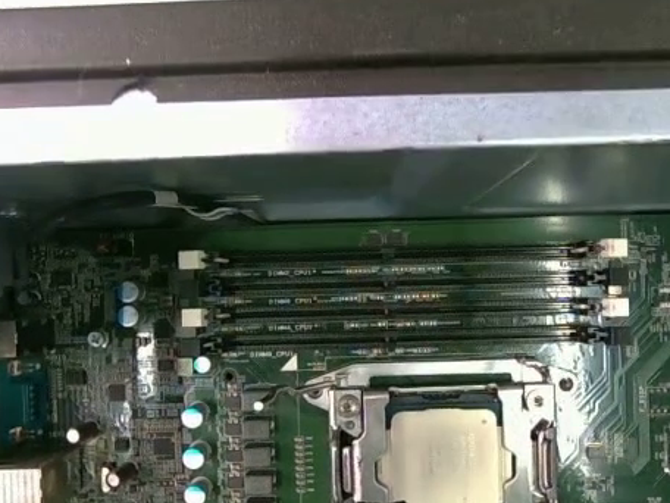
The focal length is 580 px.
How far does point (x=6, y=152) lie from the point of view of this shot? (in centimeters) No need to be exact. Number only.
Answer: 7
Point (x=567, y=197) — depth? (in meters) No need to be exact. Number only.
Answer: 0.19
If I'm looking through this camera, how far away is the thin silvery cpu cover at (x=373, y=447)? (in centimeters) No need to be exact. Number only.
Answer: 21
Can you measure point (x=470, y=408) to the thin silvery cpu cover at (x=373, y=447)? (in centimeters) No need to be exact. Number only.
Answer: 4
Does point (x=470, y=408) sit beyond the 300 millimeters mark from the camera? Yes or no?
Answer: no
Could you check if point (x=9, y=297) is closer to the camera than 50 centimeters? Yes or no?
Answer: yes
